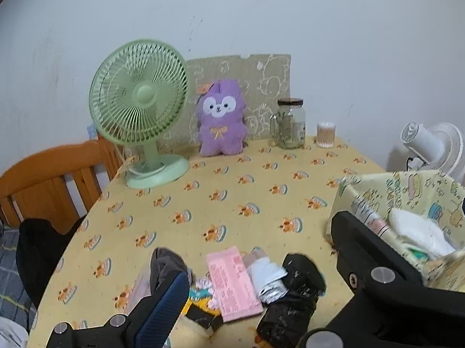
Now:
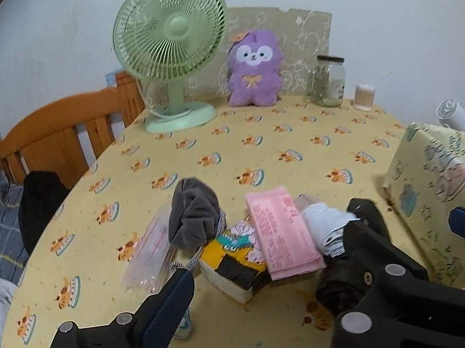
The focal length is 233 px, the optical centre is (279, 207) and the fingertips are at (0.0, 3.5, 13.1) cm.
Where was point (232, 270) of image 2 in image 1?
[197, 314]
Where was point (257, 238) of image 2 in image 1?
[214, 290]
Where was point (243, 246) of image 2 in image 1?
[204, 296]
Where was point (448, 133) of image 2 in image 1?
[384, 178]
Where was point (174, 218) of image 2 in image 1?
[153, 278]
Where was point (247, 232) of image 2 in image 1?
[207, 286]
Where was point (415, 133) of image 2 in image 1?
[344, 189]
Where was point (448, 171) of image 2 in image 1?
[367, 225]
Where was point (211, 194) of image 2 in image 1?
[179, 259]
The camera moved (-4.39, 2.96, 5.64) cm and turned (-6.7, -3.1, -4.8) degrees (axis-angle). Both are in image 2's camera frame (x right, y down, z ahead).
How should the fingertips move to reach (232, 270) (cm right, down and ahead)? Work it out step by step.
In image 1: (197, 314)
Lens distortion: too large to triangulate
Depth ≈ 15.7 cm
Right of the camera ≈ -3.3 cm
Down from the camera ≈ 4.4 cm
Offset = (right, down, depth) − fingertips = (-3.3, 4.4, 15.7) − (0.0, 3.5, 13.1) = (-3.3, 0.9, 2.6) cm
Would the fingertips close on that exact spot? no
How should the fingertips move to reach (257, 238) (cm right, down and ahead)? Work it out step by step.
In image 1: (214, 290)
Lens distortion: too large to triangulate
Depth ≈ 18.1 cm
Right of the camera = (x − centre x) × depth / focal length = (257 − 279) × 18.1 / 233 = -1.7 cm
Down from the camera = (y − centre y) × depth / focal length = (238 − 207) × 18.1 / 233 = 2.4 cm
Offset = (right, down, depth) − fingertips = (-1.7, 2.4, 18.1) − (0.0, 3.5, 13.1) = (-1.7, -1.1, 5.0) cm
Would the fingertips close on that exact spot? no
